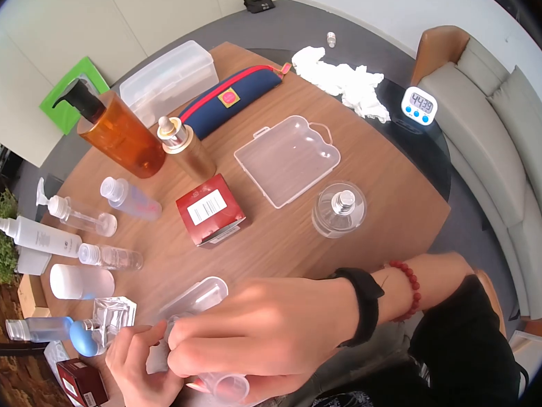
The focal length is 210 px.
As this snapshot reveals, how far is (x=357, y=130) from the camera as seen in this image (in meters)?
0.28

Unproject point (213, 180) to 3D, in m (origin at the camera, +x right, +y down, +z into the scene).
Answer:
(-0.064, -0.026, 0.229)

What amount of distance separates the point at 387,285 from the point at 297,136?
0.22 m

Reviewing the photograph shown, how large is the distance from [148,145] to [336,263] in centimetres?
29.9

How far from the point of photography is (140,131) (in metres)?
0.23

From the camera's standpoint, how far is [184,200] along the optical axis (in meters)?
0.22

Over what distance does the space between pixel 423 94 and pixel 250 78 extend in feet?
1.00

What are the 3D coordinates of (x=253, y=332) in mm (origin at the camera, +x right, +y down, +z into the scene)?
(-7, 63, 90)

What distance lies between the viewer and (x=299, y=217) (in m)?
0.26

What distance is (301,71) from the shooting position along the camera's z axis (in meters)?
0.32

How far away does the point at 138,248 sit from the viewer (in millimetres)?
259

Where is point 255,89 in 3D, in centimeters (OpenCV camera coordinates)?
(-2.2, -18.0, 30.2)

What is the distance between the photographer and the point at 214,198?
0.718ft

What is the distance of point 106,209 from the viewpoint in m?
0.28

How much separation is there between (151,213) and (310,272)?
231 millimetres

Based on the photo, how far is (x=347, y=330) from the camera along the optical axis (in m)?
0.13

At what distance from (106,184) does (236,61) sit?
343 mm
